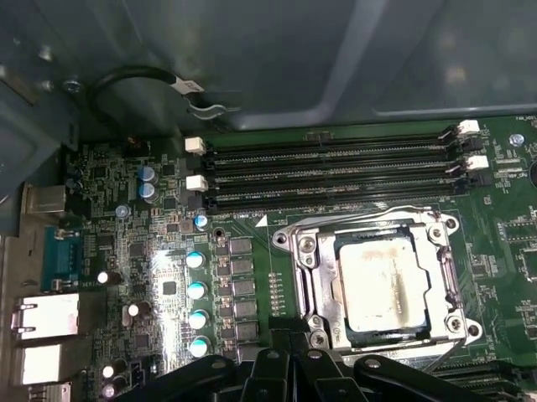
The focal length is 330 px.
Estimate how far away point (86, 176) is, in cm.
18.2
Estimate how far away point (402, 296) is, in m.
0.167
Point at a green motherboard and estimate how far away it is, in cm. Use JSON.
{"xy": [148, 244], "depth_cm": 17.4}
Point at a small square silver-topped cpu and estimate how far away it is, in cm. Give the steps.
Location: (384, 282)
Opposite edges: (379, 239), (391, 330)
Apparent span = sqrt((391 - 379)^2 + (330 - 239)^2) = 92 px
Real span: about 4.5 cm
Distance from the camera = focal length * real span / apparent span = 330 * 4.5 / 92 = 16.1 cm
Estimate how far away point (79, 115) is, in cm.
15.0
